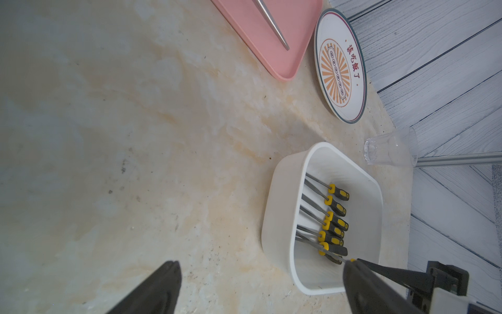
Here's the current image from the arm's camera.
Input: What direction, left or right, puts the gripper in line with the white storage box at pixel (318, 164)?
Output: Right.
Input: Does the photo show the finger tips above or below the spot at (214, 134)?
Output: Below.
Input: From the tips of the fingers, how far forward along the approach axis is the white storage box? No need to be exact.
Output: Approximately 7 inches.
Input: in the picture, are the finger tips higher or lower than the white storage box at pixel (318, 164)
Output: Lower.
